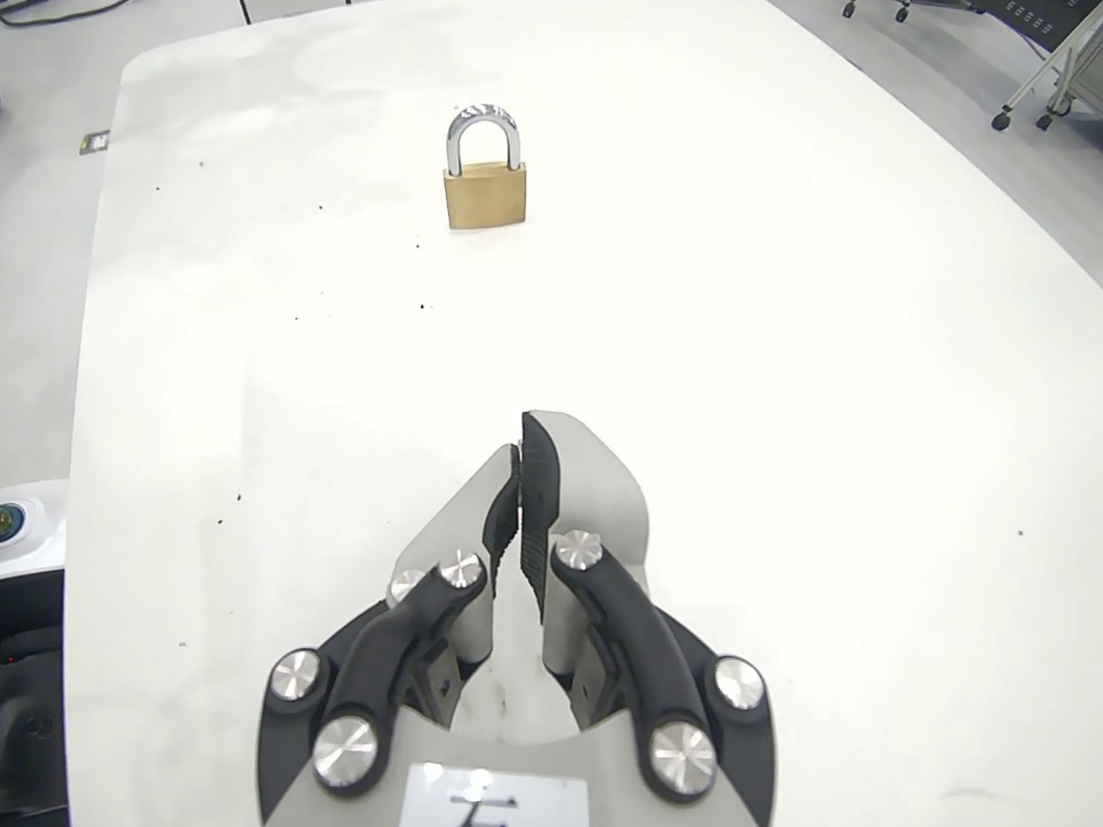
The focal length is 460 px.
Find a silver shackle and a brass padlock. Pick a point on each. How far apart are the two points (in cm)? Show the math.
Silver shackle: at (480, 113), depth ≈ 21.5 cm
Brass padlock: at (480, 193), depth ≈ 24.3 cm
Difference across the image ≈ 2.5 cm
Depth difference = 24.3 − 21.5 = 2.8 cm
Straight-line distance = √(difference across the image² + depth difference²) = √(2.5² + 2.8²) = 3.8 cm
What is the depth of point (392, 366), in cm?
21.7
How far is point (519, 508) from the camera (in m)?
0.115
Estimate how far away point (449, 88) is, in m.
0.334
